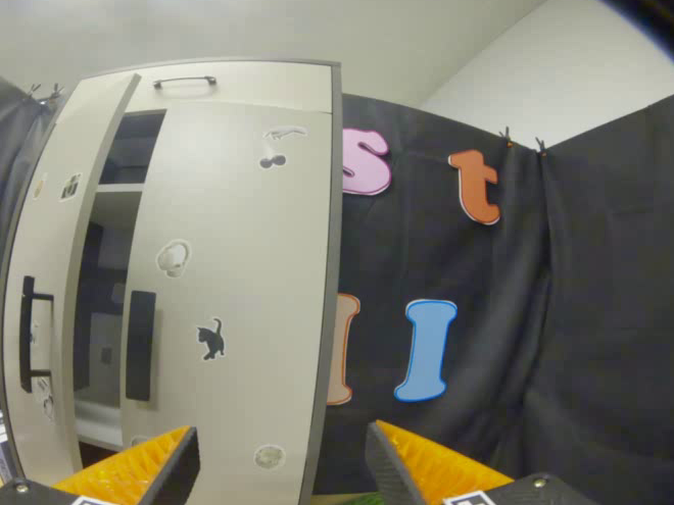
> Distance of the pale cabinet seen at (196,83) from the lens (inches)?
about 19.9 in
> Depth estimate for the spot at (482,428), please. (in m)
about 0.856 m
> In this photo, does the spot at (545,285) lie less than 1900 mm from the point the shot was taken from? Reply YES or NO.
YES
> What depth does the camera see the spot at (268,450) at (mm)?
about 368 mm
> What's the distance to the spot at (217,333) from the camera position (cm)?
about 39.2 cm
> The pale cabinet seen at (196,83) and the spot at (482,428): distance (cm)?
about 129.9 cm
